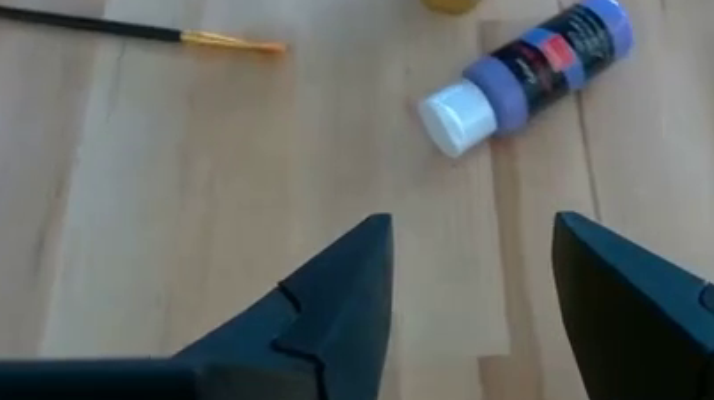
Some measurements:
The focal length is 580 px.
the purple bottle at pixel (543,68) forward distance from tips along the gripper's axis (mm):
140
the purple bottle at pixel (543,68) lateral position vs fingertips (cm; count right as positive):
+4
